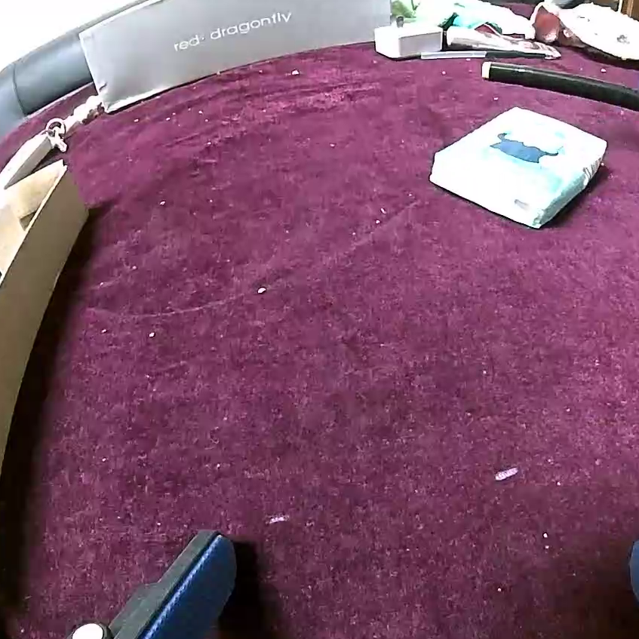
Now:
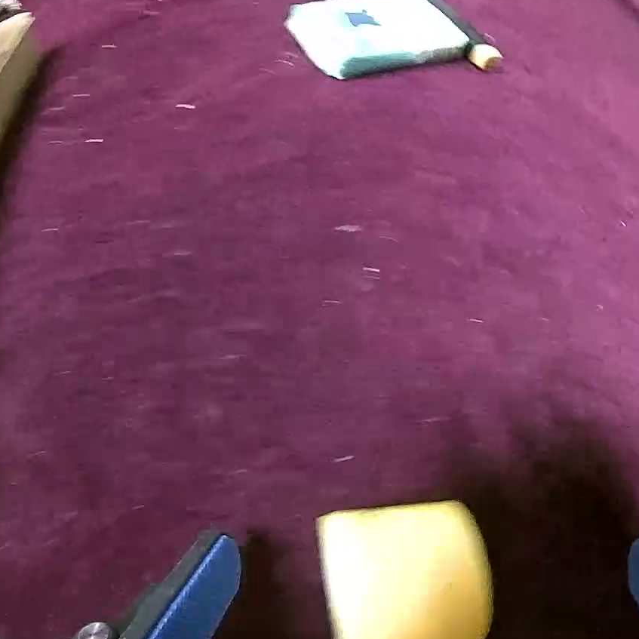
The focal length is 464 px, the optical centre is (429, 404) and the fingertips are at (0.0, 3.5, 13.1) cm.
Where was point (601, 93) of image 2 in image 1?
out of view
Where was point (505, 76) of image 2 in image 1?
[625, 200]
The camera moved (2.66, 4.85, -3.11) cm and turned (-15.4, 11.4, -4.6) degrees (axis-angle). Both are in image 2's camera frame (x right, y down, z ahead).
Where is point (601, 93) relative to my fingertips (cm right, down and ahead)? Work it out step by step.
In image 1: out of view, so can't triangulate
Estimated depth ≈ 22.3 cm
Right of the camera ≈ 10.5 cm
Down from the camera ≈ -19.0 cm
Offset = (right, down, depth) − fingertips = (10.5, -19.0, 22.3) − (0.0, 3.5, 13.1) = (10.5, -22.5, 9.2) cm
Between the fingers? no
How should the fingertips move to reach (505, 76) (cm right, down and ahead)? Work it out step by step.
In image 1: (625, 200)
Lens distortion: too large to triangulate
Estimated depth ≈ 20.6 cm
Right of the camera ≈ 4.2 cm
Down from the camera ≈ -18.0 cm
Offset = (right, down, depth) − fingertips = (4.2, -18.0, 20.6) − (0.0, 3.5, 13.1) = (4.2, -21.5, 7.5) cm
Between the fingers? no
